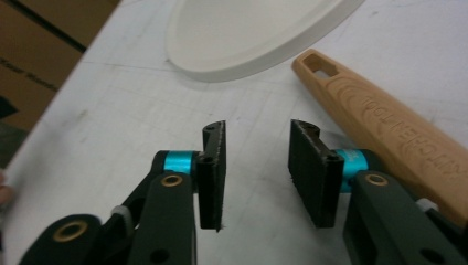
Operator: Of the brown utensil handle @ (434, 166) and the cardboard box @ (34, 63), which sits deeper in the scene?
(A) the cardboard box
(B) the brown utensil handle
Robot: A
